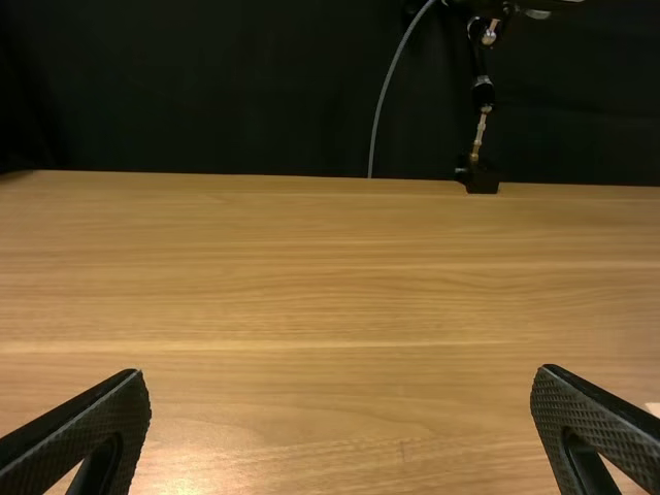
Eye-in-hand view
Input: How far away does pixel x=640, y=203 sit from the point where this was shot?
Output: As far as I can tell, pixel x=640, y=203 is 598 mm from the camera.
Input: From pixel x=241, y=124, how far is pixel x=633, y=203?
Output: A straight line from pixel x=241, y=124 to pixel x=633, y=203 would be 605 mm long.
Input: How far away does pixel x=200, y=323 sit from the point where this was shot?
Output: Along the camera's viewing axis, pixel x=200, y=323 is 324 mm out.
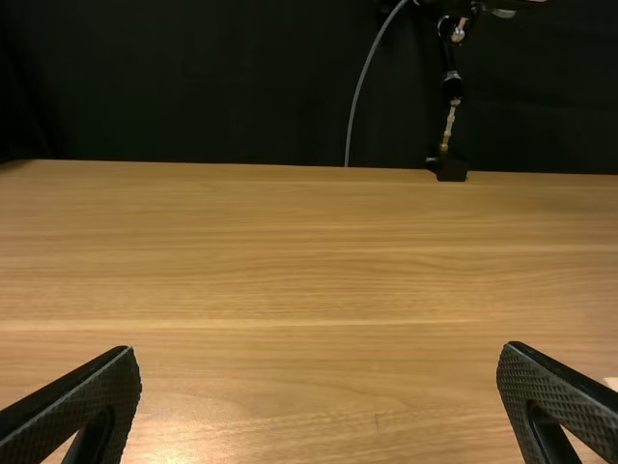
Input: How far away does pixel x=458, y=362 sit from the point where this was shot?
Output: As far as I can tell, pixel x=458, y=362 is 283 mm from the camera.
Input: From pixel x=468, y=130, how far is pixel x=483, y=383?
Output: A straight line from pixel x=468, y=130 to pixel x=483, y=383 would be 533 mm long.
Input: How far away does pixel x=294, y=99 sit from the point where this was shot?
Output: Along the camera's viewing axis, pixel x=294, y=99 is 622 mm out.
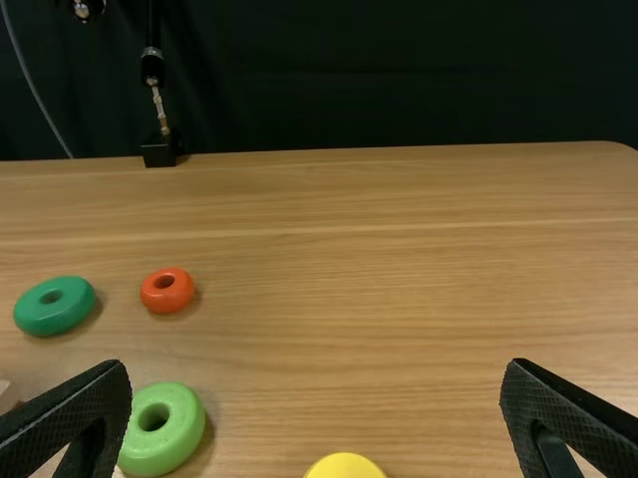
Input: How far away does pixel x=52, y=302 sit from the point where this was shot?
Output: As far as I can tell, pixel x=52, y=302 is 318 mm from the camera.
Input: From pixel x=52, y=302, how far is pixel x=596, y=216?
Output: A straight line from pixel x=52, y=302 to pixel x=596, y=216 would be 540 mm long.
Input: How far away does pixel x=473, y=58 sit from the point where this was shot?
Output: Along the camera's viewing axis, pixel x=473, y=58 is 605 mm out.
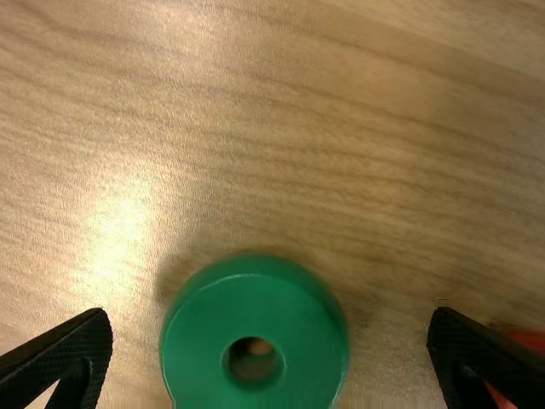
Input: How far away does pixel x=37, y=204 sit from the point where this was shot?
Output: As far as I can tell, pixel x=37, y=204 is 112 mm from the camera.
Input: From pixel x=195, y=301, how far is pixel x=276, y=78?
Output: A straight line from pixel x=195, y=301 to pixel x=276, y=78 would be 72 mm long.
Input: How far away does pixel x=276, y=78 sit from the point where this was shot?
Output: Along the camera's viewing axis, pixel x=276, y=78 is 104 mm out.
